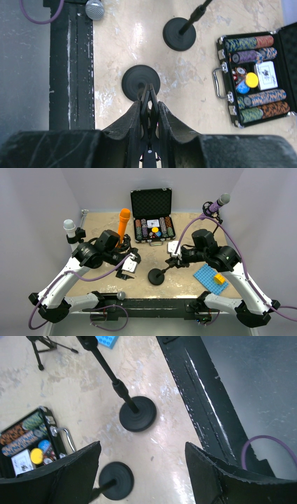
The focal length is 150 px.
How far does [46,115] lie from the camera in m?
0.39

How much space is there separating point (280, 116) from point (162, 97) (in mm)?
403

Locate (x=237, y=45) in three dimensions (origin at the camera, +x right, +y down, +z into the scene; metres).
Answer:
(0.276, -0.131, 0.484)

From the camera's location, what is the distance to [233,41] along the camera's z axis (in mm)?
481

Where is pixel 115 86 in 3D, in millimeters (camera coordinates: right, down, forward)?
(-104, 1, 442)

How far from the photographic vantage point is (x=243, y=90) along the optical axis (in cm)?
50.3

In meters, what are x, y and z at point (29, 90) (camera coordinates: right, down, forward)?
(-0.318, 0.012, 0.391)

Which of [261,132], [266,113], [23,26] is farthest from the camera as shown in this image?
[261,132]

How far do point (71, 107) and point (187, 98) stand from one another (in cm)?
33.8

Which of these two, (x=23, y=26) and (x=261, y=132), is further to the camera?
(x=261, y=132)

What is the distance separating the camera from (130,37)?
46.3cm

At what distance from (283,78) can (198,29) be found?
0.33 meters

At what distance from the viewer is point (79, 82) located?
1.377 feet

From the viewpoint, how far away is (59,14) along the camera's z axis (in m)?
0.42

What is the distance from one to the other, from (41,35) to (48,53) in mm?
52

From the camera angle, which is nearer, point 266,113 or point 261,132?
point 266,113

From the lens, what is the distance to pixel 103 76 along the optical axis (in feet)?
1.44

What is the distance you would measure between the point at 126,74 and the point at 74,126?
19.9 cm

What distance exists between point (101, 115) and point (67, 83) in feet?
0.42

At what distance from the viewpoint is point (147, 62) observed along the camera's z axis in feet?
1.53

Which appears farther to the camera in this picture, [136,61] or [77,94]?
[136,61]

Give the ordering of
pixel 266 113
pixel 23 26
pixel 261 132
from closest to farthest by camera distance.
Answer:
1. pixel 23 26
2. pixel 266 113
3. pixel 261 132

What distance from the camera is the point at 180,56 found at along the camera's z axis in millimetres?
489
